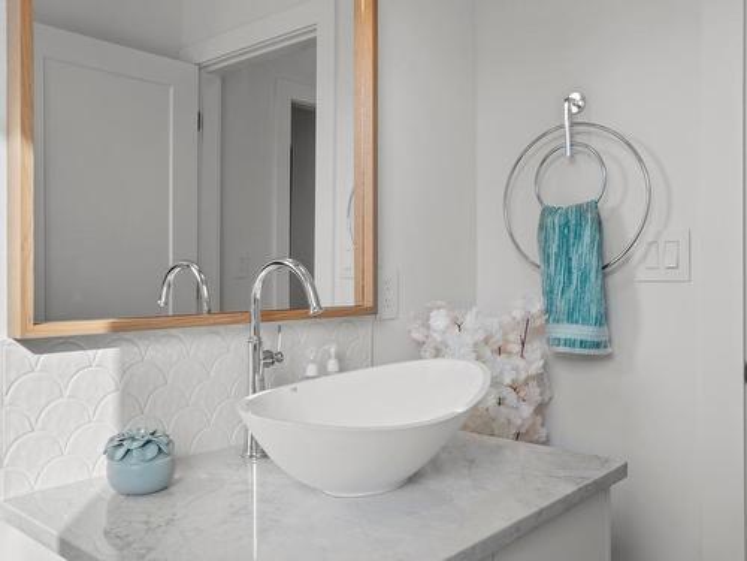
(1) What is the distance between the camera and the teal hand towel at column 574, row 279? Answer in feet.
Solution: 7.7
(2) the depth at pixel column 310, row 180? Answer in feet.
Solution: 7.1
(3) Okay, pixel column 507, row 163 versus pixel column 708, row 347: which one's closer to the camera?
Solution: pixel column 708, row 347
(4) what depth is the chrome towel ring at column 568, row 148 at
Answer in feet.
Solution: 7.9
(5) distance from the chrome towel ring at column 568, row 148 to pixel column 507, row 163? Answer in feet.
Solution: 0.7
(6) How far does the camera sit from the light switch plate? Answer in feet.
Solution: 7.5
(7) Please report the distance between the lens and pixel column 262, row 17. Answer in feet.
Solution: 6.9
